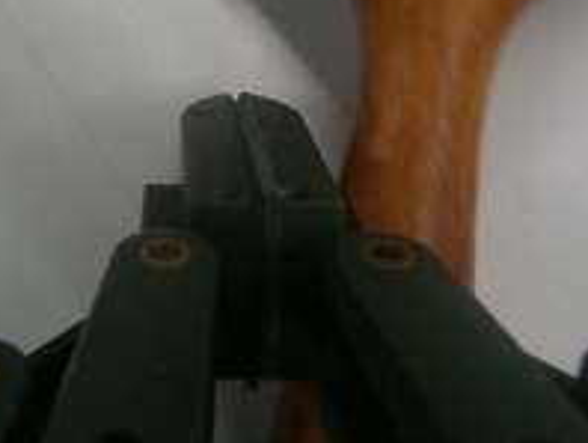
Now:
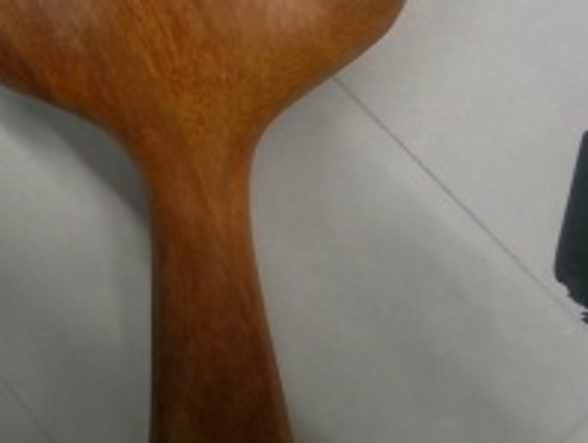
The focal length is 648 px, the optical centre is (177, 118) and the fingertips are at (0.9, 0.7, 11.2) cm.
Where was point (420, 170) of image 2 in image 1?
out of view
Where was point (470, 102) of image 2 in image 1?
out of view
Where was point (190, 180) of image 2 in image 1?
[436, 38]
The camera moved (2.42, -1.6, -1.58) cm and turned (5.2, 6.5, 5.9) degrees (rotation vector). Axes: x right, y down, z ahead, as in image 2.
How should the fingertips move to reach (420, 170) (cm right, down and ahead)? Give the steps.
Same point in image 1: out of view, so can't triangulate
Estimated depth ≈ 13.4 cm
Right of the camera = (x - centre x) × depth / focal length = (420 - 177) × 13.4 / 648 = 5.0 cm
Down from the camera = (y - centre y) × depth / focal length = (170 - 118) × 13.4 / 648 = 1.1 cm
From the fingertips = (right, down, depth) - fingertips = (5.0, 1.1, 13.4) - (0.9, 0.7, 11.2) = (4.1, 0.4, 2.2) cm
Between the fingers? no
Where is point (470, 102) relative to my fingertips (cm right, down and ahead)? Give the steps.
Same point in image 1: out of view, so can't triangulate
Estimated depth ≈ 13.5 cm
Right of the camera = (x - centre x) × depth / focal length = (470 - 177) × 13.5 / 648 = 6.1 cm
Down from the camera = (y - centre y) × depth / focal length = (102 - 118) × 13.5 / 648 = -0.3 cm
From the fingertips = (right, down, depth) - fingertips = (6.1, -0.3, 13.5) - (0.9, 0.7, 11.2) = (5.2, -1.0, 2.3) cm
Between the fingers? no
